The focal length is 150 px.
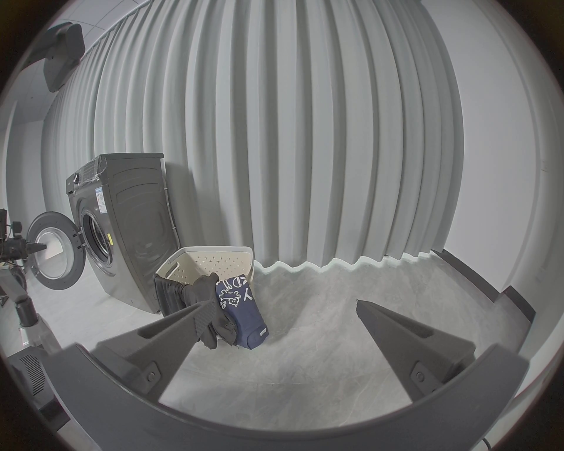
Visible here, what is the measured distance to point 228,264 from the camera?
28.05 inches

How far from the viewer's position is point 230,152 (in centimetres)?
80.7

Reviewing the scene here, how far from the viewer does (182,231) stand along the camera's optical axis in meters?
0.973

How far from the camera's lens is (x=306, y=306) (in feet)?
2.522

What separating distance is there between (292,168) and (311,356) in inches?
36.98

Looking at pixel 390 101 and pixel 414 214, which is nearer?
pixel 390 101

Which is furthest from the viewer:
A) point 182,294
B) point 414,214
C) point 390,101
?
point 414,214

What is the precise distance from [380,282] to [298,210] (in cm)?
74.3

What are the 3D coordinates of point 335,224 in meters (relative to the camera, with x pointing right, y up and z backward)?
(0.362, 0.003, -0.997)

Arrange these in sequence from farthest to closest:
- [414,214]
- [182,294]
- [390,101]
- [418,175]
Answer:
1. [414,214]
2. [418,175]
3. [390,101]
4. [182,294]

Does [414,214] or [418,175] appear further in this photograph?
[414,214]

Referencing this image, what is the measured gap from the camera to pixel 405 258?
1.090m

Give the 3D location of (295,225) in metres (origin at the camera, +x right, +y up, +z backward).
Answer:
(0.083, 0.001, -0.966)

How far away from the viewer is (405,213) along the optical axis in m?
0.915

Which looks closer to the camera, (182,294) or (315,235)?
(182,294)

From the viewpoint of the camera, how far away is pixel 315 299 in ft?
2.688

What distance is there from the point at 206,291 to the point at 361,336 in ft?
2.274

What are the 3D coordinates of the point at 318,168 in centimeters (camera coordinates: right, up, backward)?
(22.0, 34.2, -87.3)

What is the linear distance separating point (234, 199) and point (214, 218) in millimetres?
225

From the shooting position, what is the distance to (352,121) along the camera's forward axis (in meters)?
0.767

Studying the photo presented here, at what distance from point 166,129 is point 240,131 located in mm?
515

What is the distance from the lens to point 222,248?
692mm

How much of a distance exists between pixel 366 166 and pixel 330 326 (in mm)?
910
